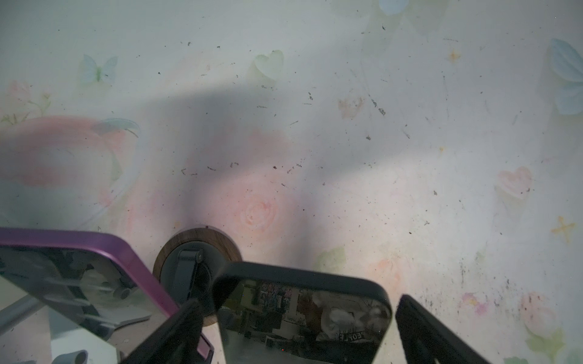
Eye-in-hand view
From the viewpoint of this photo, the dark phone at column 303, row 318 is 7.7cm away.
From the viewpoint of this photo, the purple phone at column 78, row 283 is 10.1cm away.
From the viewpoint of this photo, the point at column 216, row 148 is 23.0cm away.
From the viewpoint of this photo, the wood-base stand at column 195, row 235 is 21.6cm away.
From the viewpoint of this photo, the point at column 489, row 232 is 22.1cm away.
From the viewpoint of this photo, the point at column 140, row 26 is 24.3cm away.
